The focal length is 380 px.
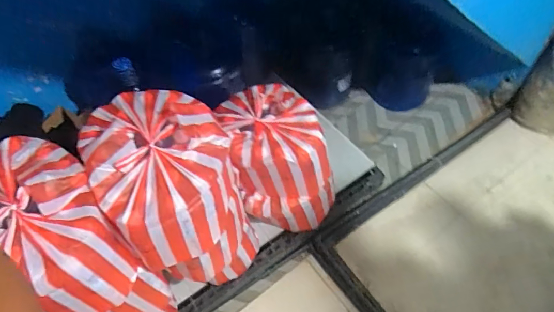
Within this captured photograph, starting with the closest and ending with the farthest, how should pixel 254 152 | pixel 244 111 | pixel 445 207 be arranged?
pixel 254 152
pixel 244 111
pixel 445 207

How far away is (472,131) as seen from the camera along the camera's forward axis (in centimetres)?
156.2

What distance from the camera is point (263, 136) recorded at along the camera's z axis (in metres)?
1.000

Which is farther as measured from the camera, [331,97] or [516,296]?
[331,97]

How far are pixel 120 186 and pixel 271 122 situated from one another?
43.9cm

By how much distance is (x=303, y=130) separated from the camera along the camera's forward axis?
1028 mm

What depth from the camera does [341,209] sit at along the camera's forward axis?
134.7 cm

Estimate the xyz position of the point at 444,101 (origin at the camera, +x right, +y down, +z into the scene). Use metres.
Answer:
(0.722, -0.235, 1.645)

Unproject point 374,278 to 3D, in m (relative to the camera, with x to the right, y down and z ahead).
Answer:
(0.339, 0.425, 1.330)

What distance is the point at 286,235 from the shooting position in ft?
4.128

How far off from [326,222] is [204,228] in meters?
0.635

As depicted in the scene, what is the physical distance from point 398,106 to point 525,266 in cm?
79.8

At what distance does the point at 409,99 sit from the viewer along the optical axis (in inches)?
66.65

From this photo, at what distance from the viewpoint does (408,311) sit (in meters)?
1.260

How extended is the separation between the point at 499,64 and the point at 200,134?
129.6 centimetres

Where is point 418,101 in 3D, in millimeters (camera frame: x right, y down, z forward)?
(629, -243, 1701)

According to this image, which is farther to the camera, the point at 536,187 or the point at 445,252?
the point at 536,187

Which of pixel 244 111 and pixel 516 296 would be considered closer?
pixel 244 111

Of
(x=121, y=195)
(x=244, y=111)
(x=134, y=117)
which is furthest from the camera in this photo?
(x=244, y=111)

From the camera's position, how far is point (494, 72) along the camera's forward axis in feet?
5.026

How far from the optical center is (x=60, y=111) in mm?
1353

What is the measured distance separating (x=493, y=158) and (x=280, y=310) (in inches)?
39.90

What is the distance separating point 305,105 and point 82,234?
631mm
